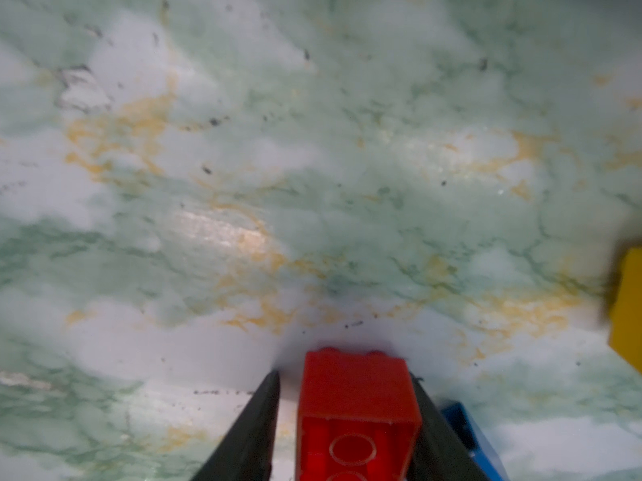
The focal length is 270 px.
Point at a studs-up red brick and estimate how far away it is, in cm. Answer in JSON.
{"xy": [358, 406], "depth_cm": 7.0}
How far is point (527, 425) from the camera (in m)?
0.10
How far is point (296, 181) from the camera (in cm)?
7.1
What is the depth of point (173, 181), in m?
0.07
